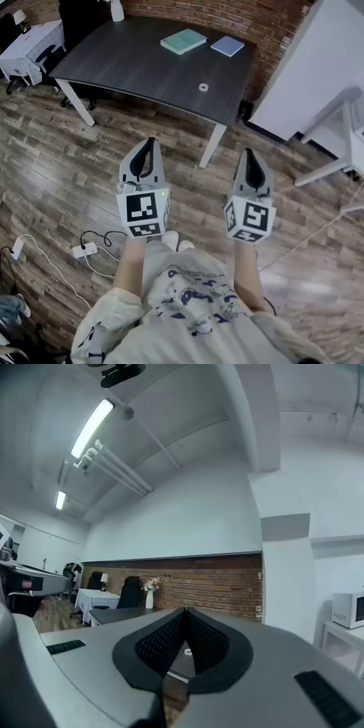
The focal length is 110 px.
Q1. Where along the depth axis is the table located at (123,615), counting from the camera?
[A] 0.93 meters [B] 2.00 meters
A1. [A]

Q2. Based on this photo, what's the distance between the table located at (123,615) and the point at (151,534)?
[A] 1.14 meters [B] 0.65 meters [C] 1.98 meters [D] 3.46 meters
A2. [A]

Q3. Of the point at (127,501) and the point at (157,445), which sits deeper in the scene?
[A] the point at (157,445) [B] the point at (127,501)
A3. [B]

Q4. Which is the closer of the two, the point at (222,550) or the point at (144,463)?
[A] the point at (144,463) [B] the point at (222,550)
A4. [B]

